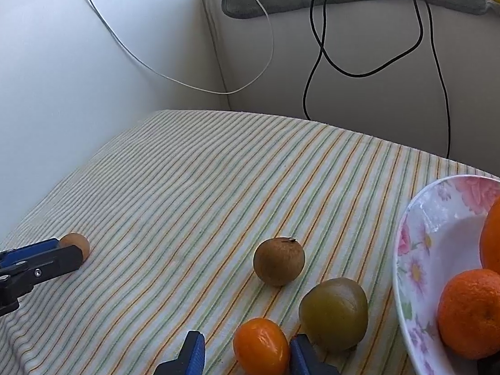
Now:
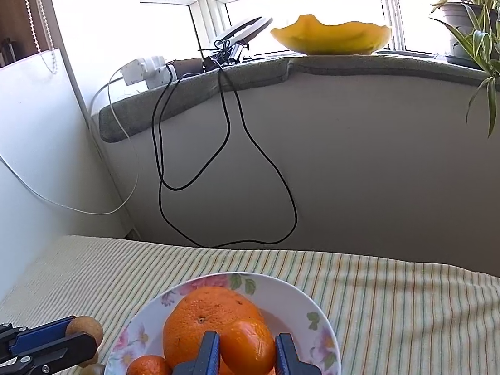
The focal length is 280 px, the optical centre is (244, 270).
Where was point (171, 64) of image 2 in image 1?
out of view
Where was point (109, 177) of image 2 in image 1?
[219, 61]
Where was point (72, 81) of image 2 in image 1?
out of view
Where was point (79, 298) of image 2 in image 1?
[220, 174]
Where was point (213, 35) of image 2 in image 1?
out of view
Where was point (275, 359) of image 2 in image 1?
on the gripper
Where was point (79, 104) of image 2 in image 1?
out of view
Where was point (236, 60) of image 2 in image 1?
out of view
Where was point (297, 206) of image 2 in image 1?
[456, 140]
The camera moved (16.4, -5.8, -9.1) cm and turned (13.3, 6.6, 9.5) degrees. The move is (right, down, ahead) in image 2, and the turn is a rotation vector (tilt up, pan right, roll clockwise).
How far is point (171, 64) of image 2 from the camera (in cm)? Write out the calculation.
Match in image 1: out of view, so can't triangulate
Estimated depth: about 41.2 cm
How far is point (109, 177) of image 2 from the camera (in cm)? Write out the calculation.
Match in image 1: (219, 61)
Lens distortion: too large to triangulate
Estimated depth: about 59.2 cm
